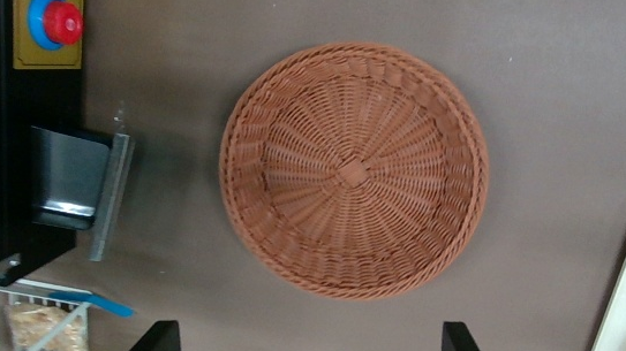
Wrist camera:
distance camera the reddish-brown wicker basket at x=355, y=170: About 0.528 m
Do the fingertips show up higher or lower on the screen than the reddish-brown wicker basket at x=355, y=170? Lower
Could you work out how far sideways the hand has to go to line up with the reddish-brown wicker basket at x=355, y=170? 0.023 m right
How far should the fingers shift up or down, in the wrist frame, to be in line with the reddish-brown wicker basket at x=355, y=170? 0.008 m up
